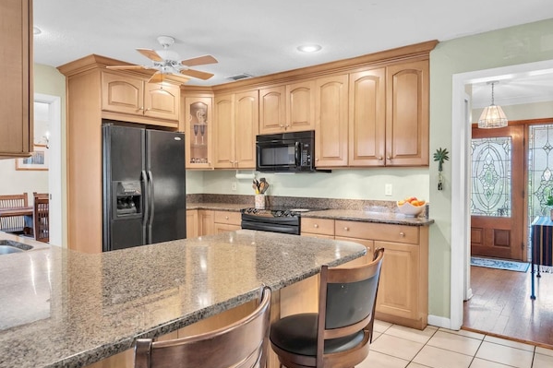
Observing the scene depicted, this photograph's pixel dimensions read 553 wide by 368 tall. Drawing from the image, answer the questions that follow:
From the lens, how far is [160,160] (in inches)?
160

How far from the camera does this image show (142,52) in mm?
2659

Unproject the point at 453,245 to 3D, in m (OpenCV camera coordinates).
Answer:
(1.45, 0.51, 3.20)

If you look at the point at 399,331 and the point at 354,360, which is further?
the point at 399,331

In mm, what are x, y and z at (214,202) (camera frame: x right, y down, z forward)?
(-845, 252, 5290)

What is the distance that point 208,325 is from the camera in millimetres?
1370

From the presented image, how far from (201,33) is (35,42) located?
1.40m

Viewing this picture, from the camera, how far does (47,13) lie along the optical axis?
2.63 meters

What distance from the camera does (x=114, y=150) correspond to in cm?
366

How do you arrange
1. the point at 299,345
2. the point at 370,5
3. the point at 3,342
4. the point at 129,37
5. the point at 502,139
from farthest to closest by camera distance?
the point at 502,139
the point at 129,37
the point at 370,5
the point at 299,345
the point at 3,342

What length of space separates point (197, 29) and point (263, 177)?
223cm

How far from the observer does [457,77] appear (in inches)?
125

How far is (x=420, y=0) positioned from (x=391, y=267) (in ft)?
6.64

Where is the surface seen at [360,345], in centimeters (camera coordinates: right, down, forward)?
(31, 60, 145)

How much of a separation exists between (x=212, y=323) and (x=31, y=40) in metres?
1.10

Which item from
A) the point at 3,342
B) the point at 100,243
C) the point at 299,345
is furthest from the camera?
the point at 100,243

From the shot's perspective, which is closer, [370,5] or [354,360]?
[354,360]

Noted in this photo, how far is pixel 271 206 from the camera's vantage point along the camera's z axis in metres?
4.70

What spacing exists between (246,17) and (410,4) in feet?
3.61

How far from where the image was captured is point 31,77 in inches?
46.7

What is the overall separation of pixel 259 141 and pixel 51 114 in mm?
2170

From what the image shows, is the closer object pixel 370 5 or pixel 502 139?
pixel 370 5

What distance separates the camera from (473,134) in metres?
5.89
